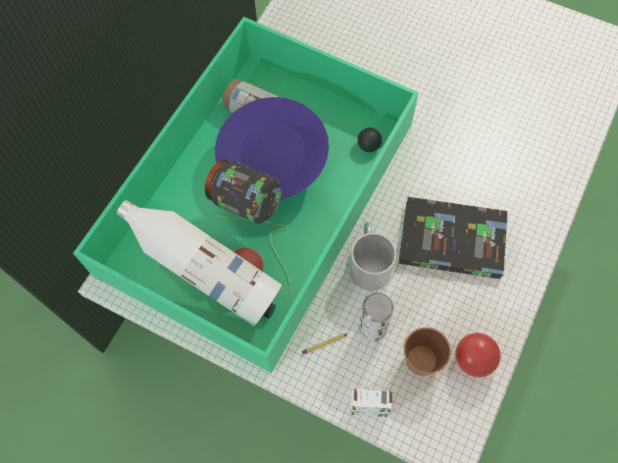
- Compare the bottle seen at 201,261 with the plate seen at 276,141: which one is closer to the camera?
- The bottle.
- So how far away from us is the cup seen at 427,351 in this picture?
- 130cm.
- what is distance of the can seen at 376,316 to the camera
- 120cm.
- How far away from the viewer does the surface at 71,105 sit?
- 151cm.
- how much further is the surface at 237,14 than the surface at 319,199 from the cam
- 66cm.
